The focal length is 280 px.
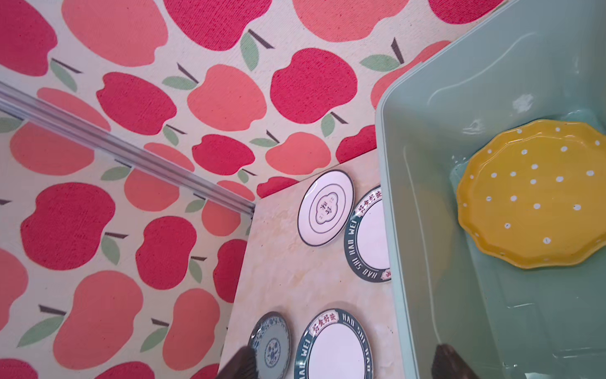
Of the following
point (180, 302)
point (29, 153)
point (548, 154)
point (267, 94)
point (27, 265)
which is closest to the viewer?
point (548, 154)

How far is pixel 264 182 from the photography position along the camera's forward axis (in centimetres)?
86.4

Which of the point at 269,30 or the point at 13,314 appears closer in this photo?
the point at 269,30

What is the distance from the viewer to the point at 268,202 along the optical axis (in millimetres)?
892

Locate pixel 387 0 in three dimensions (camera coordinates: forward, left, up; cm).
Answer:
(40.1, -12.5, 25.7)

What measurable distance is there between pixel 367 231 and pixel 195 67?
1.442 ft

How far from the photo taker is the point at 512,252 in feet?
1.05

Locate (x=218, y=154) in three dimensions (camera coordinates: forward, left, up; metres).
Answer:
(0.787, 0.216, 0.085)

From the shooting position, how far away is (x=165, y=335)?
0.75 m

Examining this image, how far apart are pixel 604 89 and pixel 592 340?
26.5 cm

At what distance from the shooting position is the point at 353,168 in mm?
651

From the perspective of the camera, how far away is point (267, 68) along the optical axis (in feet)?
1.77

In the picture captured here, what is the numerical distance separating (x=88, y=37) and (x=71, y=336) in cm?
54.7

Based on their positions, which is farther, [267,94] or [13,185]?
[13,185]

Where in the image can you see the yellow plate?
(545,192)

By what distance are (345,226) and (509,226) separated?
31.0 cm

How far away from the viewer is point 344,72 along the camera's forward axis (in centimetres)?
51.1

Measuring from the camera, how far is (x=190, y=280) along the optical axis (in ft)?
2.71
